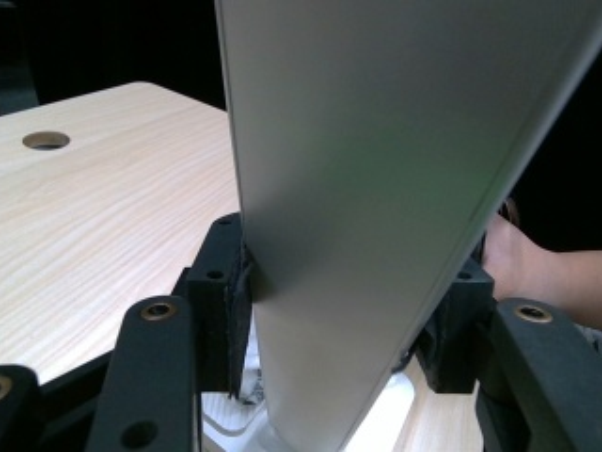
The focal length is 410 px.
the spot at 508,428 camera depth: 0.07 meters
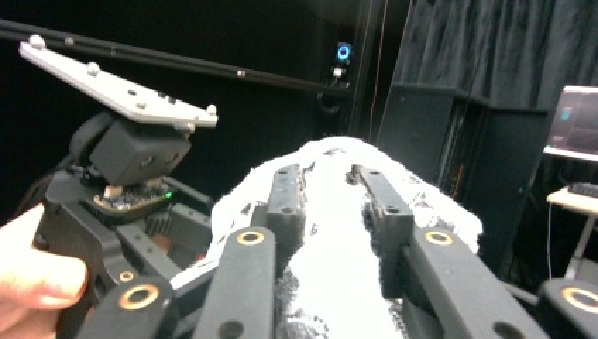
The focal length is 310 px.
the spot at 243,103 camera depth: 1.27 meters
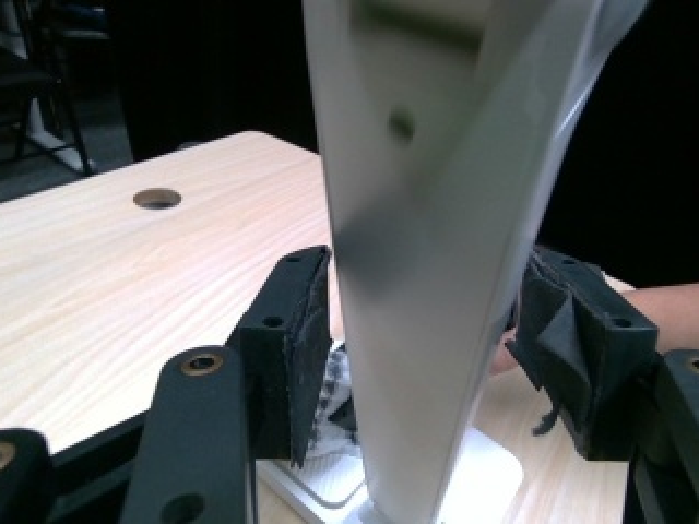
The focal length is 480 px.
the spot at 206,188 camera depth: 0.58 meters
